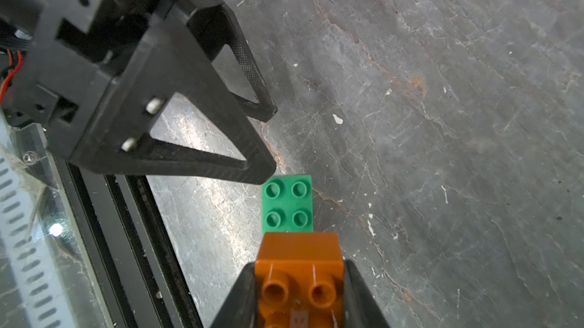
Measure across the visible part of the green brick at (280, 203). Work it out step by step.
Actual span ≈ 3.0 cm
Opposite edges: (261, 204), (312, 203)
Span in pixels = √((312 − 261)² + (204 − 203)²) = 51 px
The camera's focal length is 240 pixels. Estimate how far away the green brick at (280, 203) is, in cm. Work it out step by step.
Distance = focal length × actual span / span in pixels = 240 × 3.0 / 51 = 14.1 cm
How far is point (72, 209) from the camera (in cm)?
22.2
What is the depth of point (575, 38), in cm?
22.3
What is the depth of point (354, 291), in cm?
7.5
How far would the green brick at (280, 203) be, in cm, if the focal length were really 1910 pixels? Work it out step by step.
Distance = focal length × actual span / span in pixels = 1910 × 3.0 / 51 = 112.4 cm
